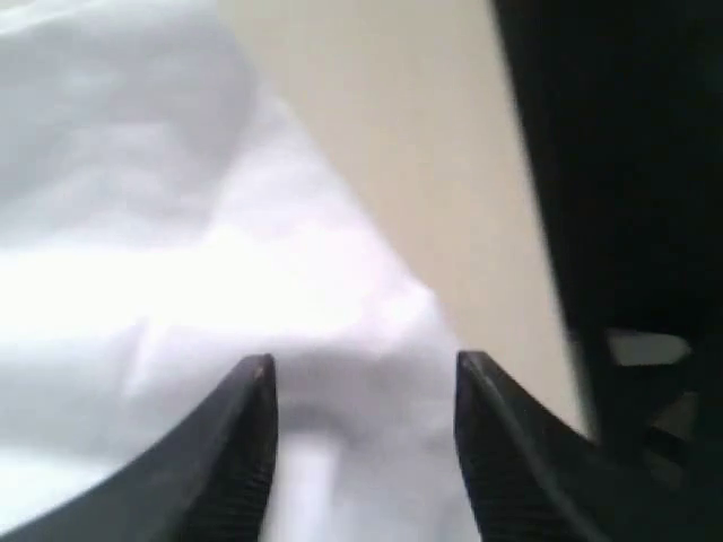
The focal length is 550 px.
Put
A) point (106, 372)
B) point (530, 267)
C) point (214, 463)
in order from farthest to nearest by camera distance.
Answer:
point (530, 267) > point (106, 372) > point (214, 463)

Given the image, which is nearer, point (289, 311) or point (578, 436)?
point (578, 436)

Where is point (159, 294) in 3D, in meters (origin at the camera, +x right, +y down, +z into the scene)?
(-0.052, 0.013, 0.145)

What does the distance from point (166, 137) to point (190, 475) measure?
102 millimetres

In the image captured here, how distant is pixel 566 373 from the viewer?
0.176 m

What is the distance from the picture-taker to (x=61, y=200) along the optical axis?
14.4cm

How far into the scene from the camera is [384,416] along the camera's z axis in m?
0.159

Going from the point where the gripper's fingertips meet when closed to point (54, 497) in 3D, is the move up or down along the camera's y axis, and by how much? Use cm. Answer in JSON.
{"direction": "down", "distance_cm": 2.7}

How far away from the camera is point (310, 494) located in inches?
5.87

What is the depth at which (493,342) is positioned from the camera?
171 millimetres

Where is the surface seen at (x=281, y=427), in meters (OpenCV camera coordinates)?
(-0.021, 0.048, 0.149)

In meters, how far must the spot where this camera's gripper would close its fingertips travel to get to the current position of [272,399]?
0.020

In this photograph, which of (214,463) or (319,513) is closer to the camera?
(214,463)

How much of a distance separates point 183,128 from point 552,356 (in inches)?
5.10

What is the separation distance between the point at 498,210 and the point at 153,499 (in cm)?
13.6

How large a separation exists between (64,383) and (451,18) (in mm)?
153

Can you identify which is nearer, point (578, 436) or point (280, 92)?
point (578, 436)

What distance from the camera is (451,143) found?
17.5cm

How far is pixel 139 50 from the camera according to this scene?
0.148m

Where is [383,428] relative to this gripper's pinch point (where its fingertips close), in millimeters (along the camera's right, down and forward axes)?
(5, 20, 39)

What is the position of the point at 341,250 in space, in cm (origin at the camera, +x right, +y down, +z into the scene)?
(-0.5, 0.1, 16.1)

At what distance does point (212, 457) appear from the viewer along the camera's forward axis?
3.07 inches

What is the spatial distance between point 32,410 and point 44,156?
6.3 centimetres

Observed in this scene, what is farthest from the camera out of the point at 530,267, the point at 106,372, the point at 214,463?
the point at 530,267

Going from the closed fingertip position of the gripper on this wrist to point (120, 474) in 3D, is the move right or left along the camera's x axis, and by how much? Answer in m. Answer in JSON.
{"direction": "left", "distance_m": 0.033}

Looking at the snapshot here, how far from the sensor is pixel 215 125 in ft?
0.508

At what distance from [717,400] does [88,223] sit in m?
0.247
